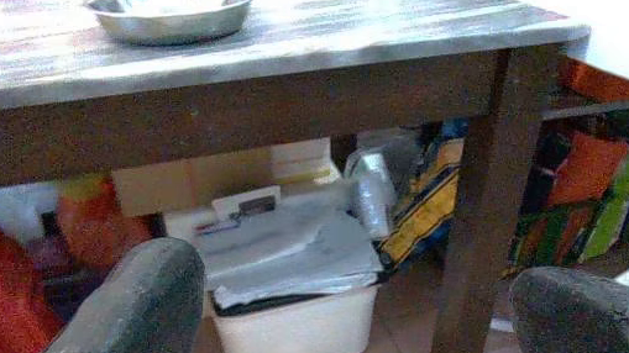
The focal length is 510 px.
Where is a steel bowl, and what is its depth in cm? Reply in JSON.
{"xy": [166, 21], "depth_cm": 41.9}
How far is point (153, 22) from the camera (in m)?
0.420
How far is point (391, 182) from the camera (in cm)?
111.5
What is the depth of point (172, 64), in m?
0.402
